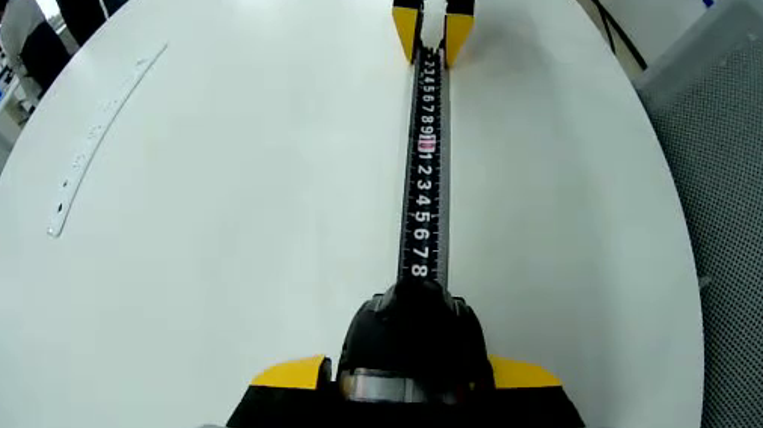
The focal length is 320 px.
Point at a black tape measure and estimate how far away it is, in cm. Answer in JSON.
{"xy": [424, 243], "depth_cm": 16.4}
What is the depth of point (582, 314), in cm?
15.4
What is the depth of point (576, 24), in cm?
29.9
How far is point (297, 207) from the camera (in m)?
0.179
